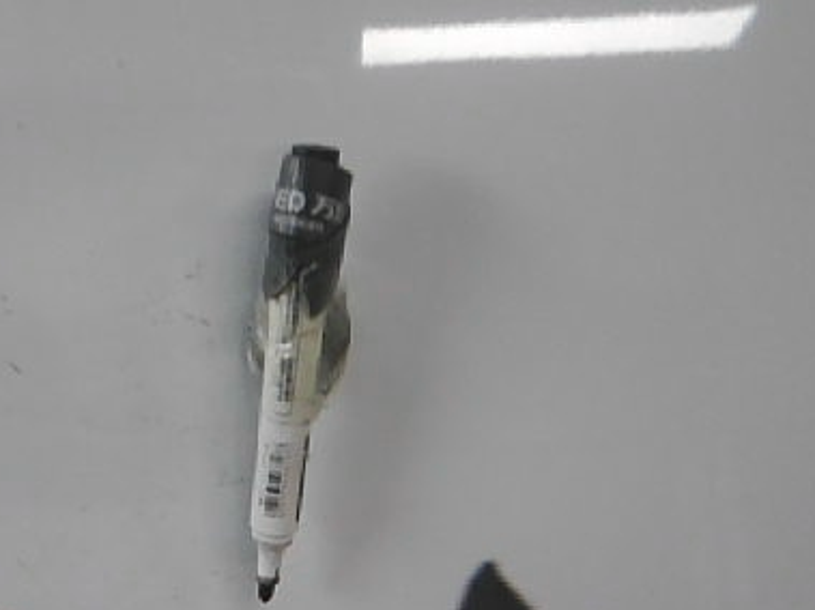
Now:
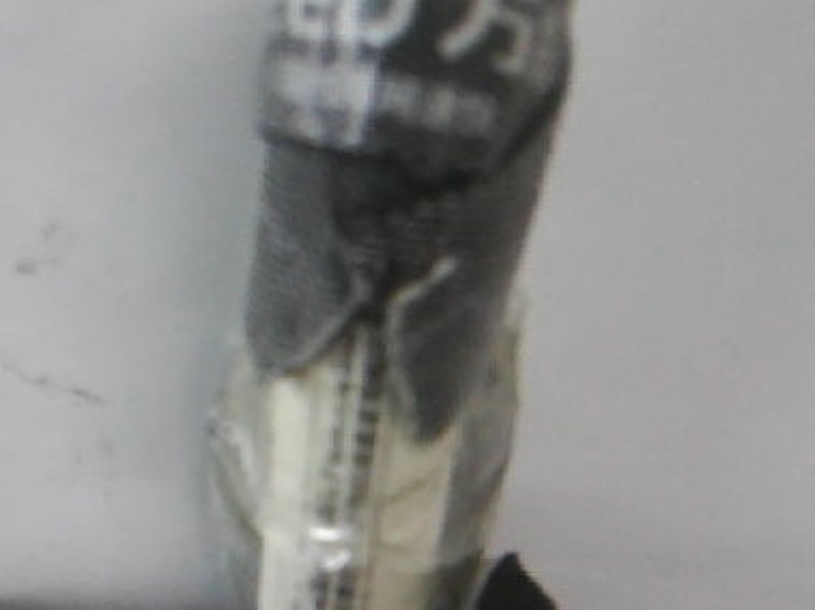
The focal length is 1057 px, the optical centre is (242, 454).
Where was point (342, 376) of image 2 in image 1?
[288, 297]
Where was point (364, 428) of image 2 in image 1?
[294, 313]
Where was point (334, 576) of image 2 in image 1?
[286, 361]
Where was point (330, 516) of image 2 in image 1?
[285, 341]
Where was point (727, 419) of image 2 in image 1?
[425, 333]
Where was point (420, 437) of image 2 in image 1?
[310, 315]
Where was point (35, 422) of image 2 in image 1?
[187, 331]
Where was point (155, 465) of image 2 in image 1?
[228, 348]
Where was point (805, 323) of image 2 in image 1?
[446, 299]
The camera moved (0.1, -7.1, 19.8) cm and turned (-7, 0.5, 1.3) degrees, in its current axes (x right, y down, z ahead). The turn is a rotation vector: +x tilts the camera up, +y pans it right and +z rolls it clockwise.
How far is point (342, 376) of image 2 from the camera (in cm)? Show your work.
Match in image 1: (288, 297)
Lens distortion: small
Without the rotation = (288, 297) rotated by (7, -0.5, -1.3) degrees = (275, 161)
Shift in y = 161 - 376 = -215 px
Pixels from centre = 161 - 454 = -293 px
Depth = (focal length * move down - pixels from centre * move ahead) / shift = (1057 * (-7.1) - (-293) * 19.8) / (-215) = (-7504.7 - (-5801.4)) / (-215) = -1703.3 / (-215) = 7.9 cm
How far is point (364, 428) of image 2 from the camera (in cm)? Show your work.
Match in image 1: (294, 313)
Lens distortion: small
Without the rotation = (294, 313) rotated by (7, -0.5, -1.3) degrees = (281, 178)
Shift in y = 178 - 428 = -250 px
Pixels from centre = 178 - 454 = -276 px
Depth = (focal length * move down - pixels from centre * move ahead) / shift = (1057 * (-7.1) - (-276) * 19.8) / (-250) = (-7504.7 - (-5464.8)) / (-250) = -2039.9 / (-250) = 8.2 cm
